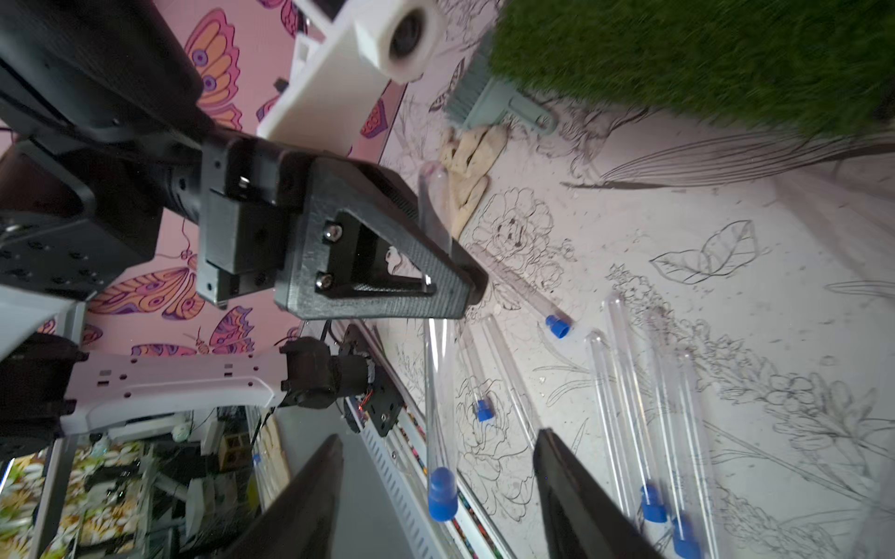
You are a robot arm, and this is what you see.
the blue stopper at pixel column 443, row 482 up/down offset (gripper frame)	down: 2.5 in
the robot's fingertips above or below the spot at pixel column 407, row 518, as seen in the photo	above
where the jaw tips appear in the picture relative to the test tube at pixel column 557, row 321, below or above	below
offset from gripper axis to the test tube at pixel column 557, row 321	right: 4.4 in; down: 3.4 in
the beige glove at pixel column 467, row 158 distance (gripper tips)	15.0 in
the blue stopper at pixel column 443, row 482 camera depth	6.0 in
